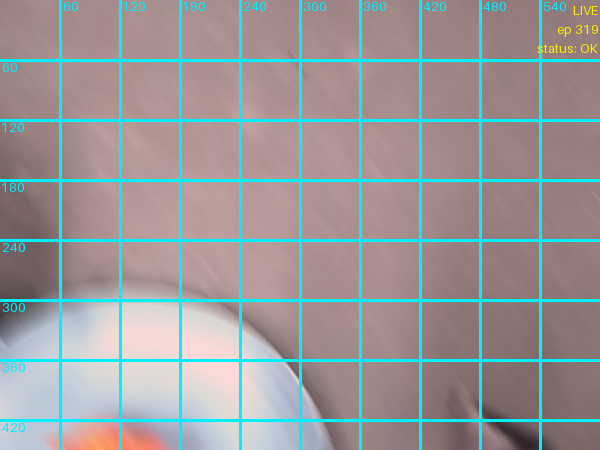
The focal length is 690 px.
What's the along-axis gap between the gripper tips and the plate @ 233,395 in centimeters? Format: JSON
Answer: {"result_cm": 19.8}
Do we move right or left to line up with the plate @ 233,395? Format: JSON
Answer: {"result": "right"}
